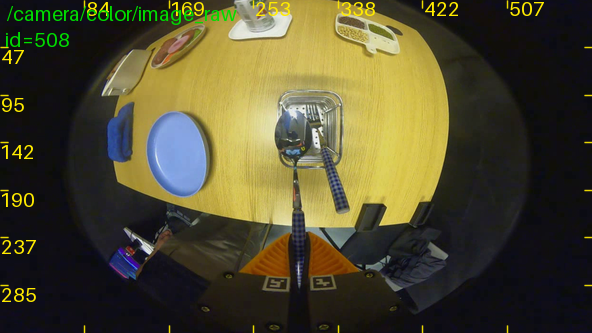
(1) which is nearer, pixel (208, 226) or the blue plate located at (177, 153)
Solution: In the comparison between pixel (208, 226) and the blue plate located at (177, 153), the closer to the camera is the blue plate located at (177, 153).
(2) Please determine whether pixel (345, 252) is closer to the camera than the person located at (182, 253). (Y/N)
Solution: N
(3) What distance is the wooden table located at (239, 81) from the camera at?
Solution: The wooden table located at (239, 81) lies at roughly 249 millimeters from the camera.
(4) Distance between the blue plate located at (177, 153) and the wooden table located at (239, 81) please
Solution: In the real scene, the blue plate located at (177, 153) and the wooden table located at (239, 81) are separated by 226 millimeters, point to point.
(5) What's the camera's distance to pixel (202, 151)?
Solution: The depth of pixel (202, 151) is 280 millimeters.
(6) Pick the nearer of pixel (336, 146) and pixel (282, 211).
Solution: From the camera's viewpoint, the closer of pixel (336, 146) and pixel (282, 211) is pixel (336, 146).
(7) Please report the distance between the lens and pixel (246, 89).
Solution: The image puts pixel (246, 89) at a depth of 253 millimeters.
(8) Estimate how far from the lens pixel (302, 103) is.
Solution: Pixel (302, 103) appears at a camera distance of 258 millimeters.
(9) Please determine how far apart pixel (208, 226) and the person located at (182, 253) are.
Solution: The actual distance between pixel (208, 226) and the person located at (182, 253) is close to 193 millimeters.
